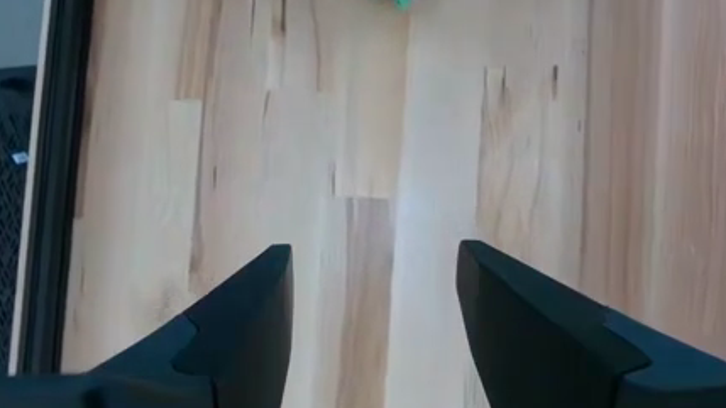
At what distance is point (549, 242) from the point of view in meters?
0.299

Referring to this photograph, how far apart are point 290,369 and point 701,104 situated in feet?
0.869

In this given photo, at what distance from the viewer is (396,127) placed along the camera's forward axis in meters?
0.319

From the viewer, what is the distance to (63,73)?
35.5cm

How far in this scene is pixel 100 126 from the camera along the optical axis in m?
0.364

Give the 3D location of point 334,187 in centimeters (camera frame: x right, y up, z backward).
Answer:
(-1.8, 1.0, -32.7)

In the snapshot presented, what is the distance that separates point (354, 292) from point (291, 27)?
6.53 inches

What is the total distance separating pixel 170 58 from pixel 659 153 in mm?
296

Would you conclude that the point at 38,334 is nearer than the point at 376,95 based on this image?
No

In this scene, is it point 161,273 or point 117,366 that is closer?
point 117,366

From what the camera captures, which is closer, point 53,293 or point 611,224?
point 611,224

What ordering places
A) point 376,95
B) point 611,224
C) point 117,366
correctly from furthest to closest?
1. point 376,95
2. point 611,224
3. point 117,366

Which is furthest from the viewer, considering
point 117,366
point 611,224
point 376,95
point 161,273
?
point 161,273

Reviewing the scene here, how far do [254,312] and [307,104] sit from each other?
0.269 metres

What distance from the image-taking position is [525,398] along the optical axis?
82 millimetres

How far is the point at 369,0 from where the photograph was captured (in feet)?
1.061

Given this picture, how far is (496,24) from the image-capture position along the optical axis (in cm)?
30.7

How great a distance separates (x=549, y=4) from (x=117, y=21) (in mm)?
280

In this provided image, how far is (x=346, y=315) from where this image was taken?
0.324m

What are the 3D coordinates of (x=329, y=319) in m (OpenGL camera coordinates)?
(-0.020, -0.067, -0.326)

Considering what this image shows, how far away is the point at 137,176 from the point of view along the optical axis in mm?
357

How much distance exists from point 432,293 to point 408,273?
1.7cm

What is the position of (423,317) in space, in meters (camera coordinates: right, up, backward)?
(0.033, -0.063, -0.314)
